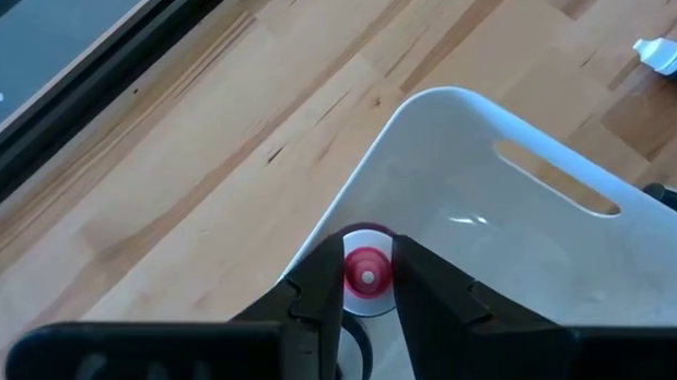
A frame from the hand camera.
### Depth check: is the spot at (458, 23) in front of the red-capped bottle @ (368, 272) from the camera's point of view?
no

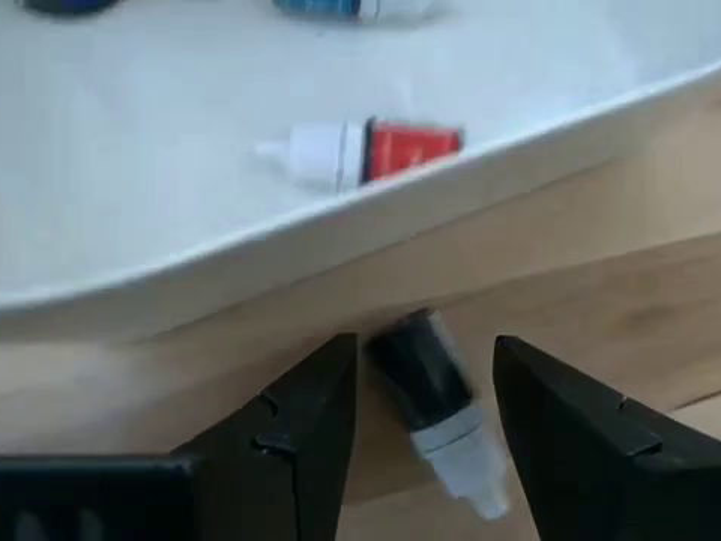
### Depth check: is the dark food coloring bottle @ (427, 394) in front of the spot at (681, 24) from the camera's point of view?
yes

